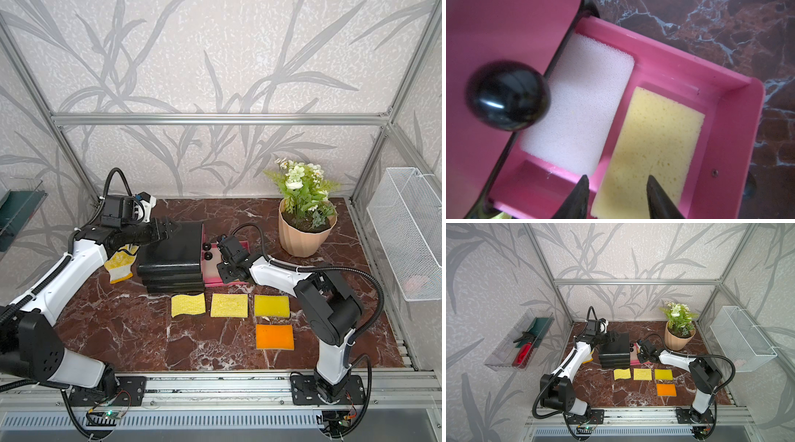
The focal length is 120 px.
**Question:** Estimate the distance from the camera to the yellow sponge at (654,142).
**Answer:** 4.6 in.

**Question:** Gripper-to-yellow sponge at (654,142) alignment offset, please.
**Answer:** 1.4 in right / 0.4 in up.

